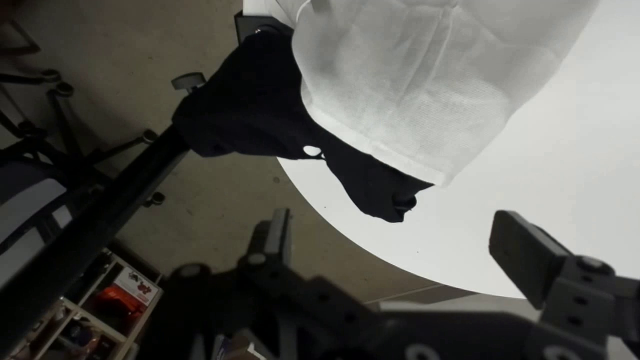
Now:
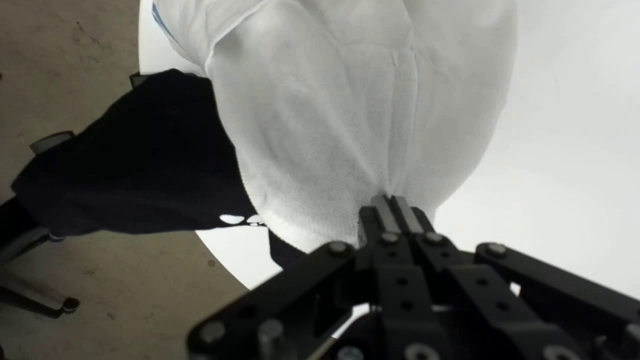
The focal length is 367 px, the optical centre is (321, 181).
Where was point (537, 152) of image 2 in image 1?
[607, 120]
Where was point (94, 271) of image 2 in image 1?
[178, 173]
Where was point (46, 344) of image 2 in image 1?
[139, 226]
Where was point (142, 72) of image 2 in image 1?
[244, 12]
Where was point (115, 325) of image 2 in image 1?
[192, 220]
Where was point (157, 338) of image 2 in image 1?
[226, 236]
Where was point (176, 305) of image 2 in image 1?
[243, 211]
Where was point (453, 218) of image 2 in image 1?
[508, 172]
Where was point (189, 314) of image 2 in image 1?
[254, 220]
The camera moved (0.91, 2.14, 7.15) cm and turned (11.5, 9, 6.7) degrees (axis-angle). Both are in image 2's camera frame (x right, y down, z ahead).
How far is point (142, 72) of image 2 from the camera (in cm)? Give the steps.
Match in image 1: (244, 12)
Lens distortion: small
With the camera's turn undone = (244, 12) rotated by (-11.5, -9, -6.7) degrees = (174, 102)
Shift in x = 174 - 142 = 32 px
Pixels from centre = 174 - 321 = -147 px
Depth = (focal length · move right - pixels from centre · move ahead) / shift = (367 · 0.91 - (-147) · 7.15) / 32 = (333.97 - (-1051.05)) / 32 = 1385.02 / 32 = 43.3 cm
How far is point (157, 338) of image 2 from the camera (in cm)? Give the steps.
Match in image 1: (226, 236)
Lens distortion: small
With the camera's turn undone = (226, 236) rotated by (-11.5, -9, -6.7) degrees = (166, 336)
Shift in x = 166 - 157 = 9 px, too small to triangulate
Estimated depth ≈ 167.7 cm
